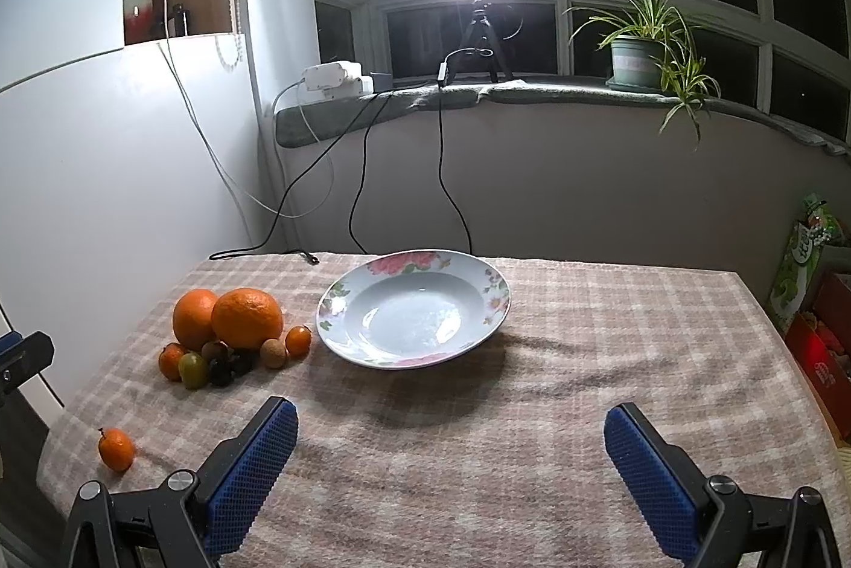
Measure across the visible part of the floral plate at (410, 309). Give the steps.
Actual span ≈ 16.6 cm
Edge pixels: (317, 325), (509, 293)
Apparent span = √((509 - 317)² + (325 - 293)²) = 195 px
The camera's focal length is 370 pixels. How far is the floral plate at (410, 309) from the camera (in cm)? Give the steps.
Distance from the camera = focal length · actual span / apparent span = 370 · 16.6 / 195 = 31.5 cm
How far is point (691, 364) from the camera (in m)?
0.254
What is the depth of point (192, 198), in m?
0.520
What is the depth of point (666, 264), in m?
0.711
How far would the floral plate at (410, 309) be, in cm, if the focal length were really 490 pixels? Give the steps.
Distance from the camera = focal length · actual span / apparent span = 490 · 16.6 / 195 = 41.7 cm
